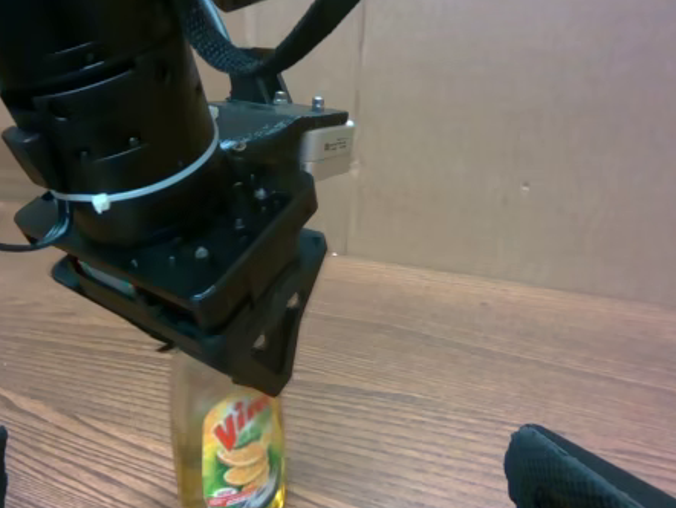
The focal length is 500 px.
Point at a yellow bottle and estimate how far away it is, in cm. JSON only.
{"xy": [225, 418], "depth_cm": 23.3}
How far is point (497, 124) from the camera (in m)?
0.527
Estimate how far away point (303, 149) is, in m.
0.205
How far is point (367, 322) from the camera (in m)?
0.503
